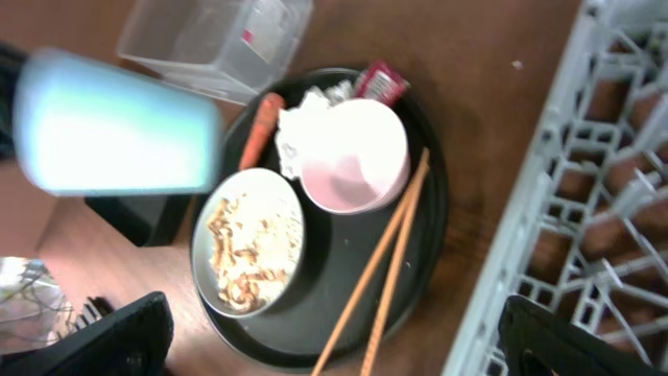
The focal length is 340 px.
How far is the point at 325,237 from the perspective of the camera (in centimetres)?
38.8

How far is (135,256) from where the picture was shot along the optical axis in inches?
22.83

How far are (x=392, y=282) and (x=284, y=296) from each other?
14.2 cm

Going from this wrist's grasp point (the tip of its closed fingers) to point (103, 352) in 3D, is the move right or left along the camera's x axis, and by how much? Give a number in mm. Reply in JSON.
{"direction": "left", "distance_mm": 46}

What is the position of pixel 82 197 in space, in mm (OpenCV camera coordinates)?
(-549, 24, 742)

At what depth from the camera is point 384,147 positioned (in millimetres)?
365

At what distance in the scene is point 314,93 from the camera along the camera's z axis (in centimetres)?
42.6

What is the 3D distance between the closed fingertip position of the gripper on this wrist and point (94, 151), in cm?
14.8

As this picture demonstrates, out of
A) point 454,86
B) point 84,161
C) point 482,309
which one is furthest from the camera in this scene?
point 454,86

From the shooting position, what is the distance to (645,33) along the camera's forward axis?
0.881ft

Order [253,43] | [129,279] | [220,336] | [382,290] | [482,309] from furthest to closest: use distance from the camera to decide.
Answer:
[129,279] > [253,43] > [220,336] > [382,290] > [482,309]

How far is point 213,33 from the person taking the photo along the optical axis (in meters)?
0.637

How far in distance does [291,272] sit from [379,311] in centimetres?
11.5

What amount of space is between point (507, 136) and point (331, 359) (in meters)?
0.275

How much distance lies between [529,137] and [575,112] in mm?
43

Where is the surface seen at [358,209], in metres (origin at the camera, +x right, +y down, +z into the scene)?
(0.026, 0.021, 0.320)

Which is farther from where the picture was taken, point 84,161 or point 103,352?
point 84,161

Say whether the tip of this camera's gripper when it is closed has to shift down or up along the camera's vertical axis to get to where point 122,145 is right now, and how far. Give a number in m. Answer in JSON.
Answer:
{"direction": "up", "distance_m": 0.056}

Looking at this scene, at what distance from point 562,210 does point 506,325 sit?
0.731ft

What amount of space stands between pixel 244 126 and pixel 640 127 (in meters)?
0.440

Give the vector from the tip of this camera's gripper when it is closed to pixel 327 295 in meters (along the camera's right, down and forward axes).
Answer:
(-0.004, 0.082, 0.271)

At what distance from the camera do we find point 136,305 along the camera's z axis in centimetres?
8.1

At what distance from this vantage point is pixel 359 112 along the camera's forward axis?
35.8 centimetres

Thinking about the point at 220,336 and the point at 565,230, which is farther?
the point at 220,336

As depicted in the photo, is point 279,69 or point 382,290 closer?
point 382,290

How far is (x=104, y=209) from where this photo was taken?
639 mm

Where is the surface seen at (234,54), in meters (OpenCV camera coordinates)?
(-0.123, -0.168, 0.430)
